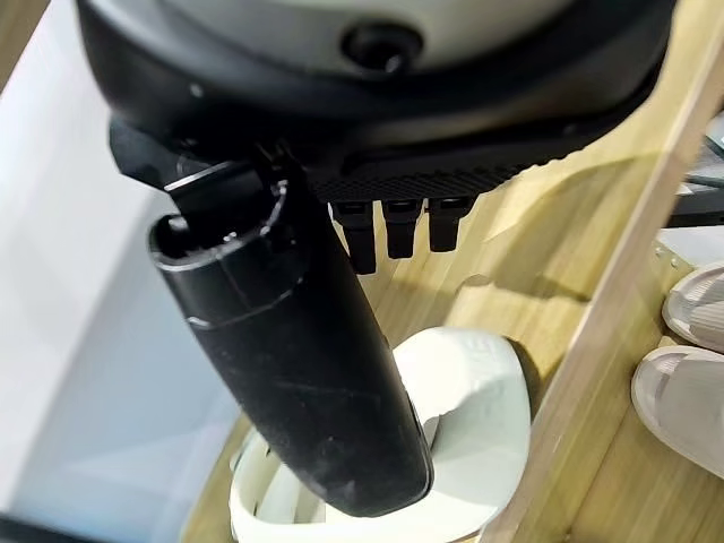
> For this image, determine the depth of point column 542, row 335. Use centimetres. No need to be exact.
Approx. 17 centimetres
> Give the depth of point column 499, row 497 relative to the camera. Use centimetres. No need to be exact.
Approx. 13 centimetres
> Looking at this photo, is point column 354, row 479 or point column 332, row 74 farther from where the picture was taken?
Point column 354, row 479
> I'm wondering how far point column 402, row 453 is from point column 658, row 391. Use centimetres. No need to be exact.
Approx. 44 centimetres
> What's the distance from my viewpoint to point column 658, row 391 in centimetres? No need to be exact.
Approx. 38 centimetres
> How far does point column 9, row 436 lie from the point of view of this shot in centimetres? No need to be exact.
Approx. 32 centimetres
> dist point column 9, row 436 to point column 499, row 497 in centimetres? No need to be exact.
Approx. 43 centimetres
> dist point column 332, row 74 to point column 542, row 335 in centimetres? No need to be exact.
Approx. 16 centimetres
